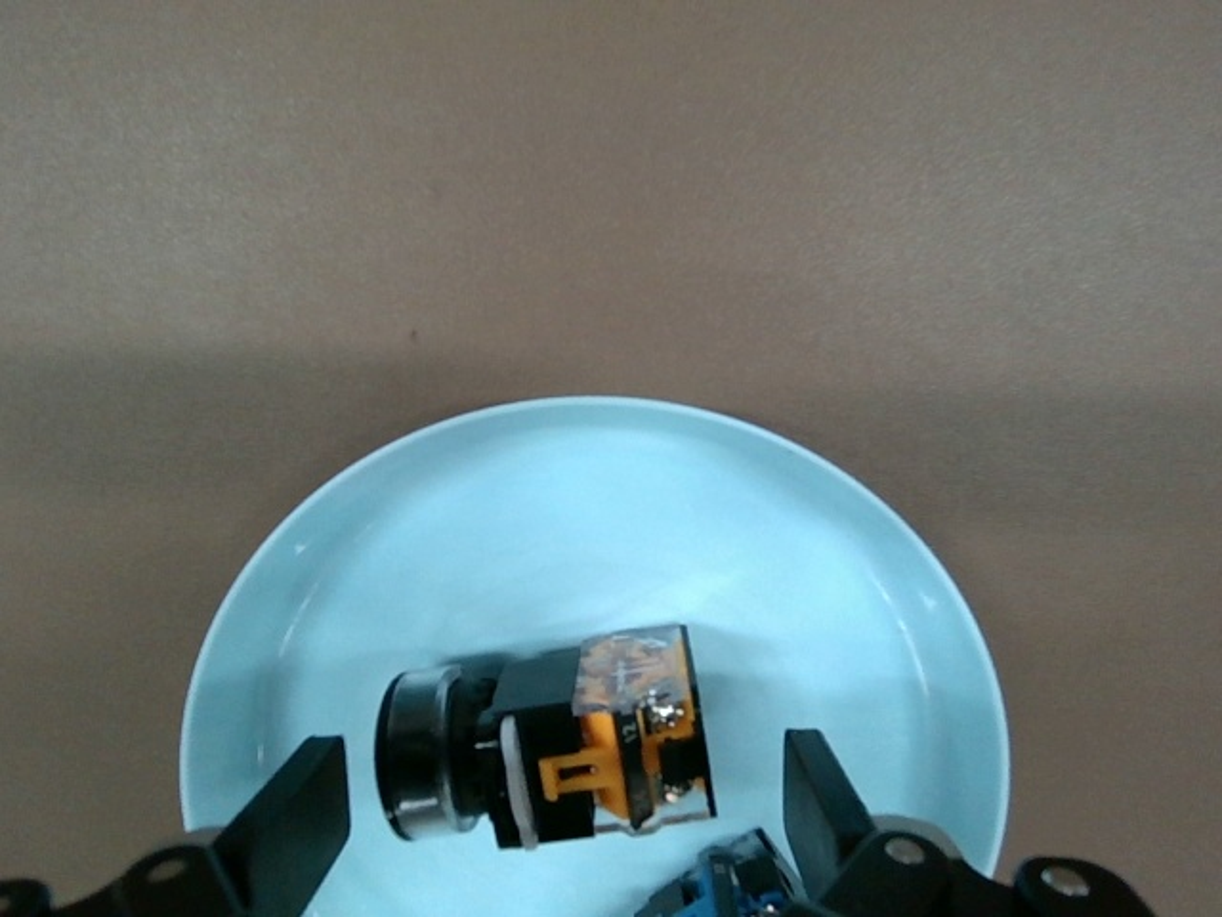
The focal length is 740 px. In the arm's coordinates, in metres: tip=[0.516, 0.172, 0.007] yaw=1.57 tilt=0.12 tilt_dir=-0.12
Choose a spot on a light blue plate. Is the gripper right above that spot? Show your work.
Light blue plate: at (573, 495)
Spot straight below the gripper: (570, 746)
Offset right in the picture ~ 0.001 m
Offset up in the picture ~ 0.053 m
Picture right, in the arm's axes = (cos(yaw), sin(yaw)) = (cos(1.57), sin(1.57)) = (0.001, 1.000)
Picture up, in the arm's axes = (-sin(yaw), cos(yaw)) = (-1.000, 0.001)
Move = offset right * picture right + offset up * picture up = 0.001 * (0.001, 1.000) + 0.053 * (-1.000, 0.001) = (-0.053, 0.001) m
New position = tip + move = (0.516, 0.172) + (-0.053, 0.001) = (0.463, 0.173) m
Distance to move = sqrt((-0.053)**2 + 0.001**2) = 0.053 m
Lined up (within 0.02 m)? 0.053 >= 0.02, so no
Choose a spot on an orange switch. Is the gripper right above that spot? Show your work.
Orange switch: at (577, 761)
Spot straight below the gripper: (570, 746)
Offset right in the picture ~ 0.003 m
Offset up in the picture ~ 0.009 m (measured in the arm's xy plane; from this camera angle, the point appears below the landing spot)
Picture right, in the arm's axes = (cos(yaw), sin(yaw)) = (cos(1.57), sin(1.57)) = (0.001, 1.000)
Picture up, in the arm's axes = (-sin(yaw), cos(yaw)) = (-1.000, 0.001)
Move = offset right * picture right + offset up * picture up = 0.003 * (0.001, 1.000) + 0.009 * (-1.000, 0.001) = (-0.009, 0.003) m
New position = tip + move = (0.516, 0.172) + (-0.009, 0.003) = (0.507, 0.175) m
Distance to move = sqrt((-0.009)**2 + 0.003**2) = 0.009 m
Lined up (within 0.02 m)? 0.009 < 0.02, so yes
